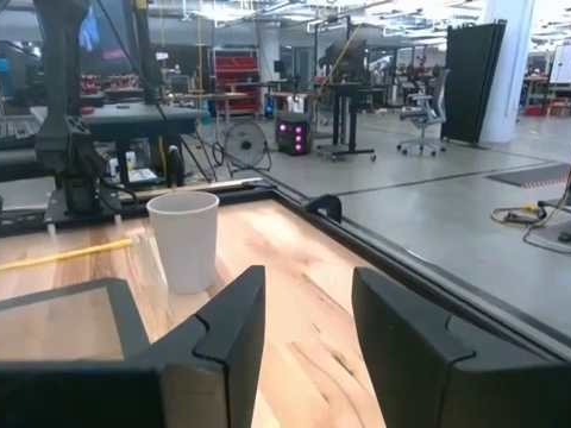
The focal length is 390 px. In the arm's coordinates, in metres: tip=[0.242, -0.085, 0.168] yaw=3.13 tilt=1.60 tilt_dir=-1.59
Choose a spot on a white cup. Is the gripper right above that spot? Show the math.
White cup: at (183, 241)
Going straight down, the gripper lands: below the picture
Error right in the picture ≈ -0.109 m
Error up in the picture ≈ 0.296 m
Picture right, in the arm's axes = (cos(yaw), sin(yaw)) = (cos(3.13), sin(3.13)) = (-1.000, 0.012)
Picture up, in the arm's axes = (-sin(yaw), cos(yaw)) = (-0.012, -1.000)
Move = error right × picture right + error up × picture up = -0.109 × (-1.000, 0.012) + 0.296 × (-0.012, -1.000) = (0.105, -0.297) m
New position = tip + move = (0.242, -0.085) + (0.105, -0.297) = (0.347, -0.382) m
Length of the move = √(0.105² + (-0.297)²) = 0.315 m
Lined up (within 0.02 m)? 0.315 ≥ 0.02, so no
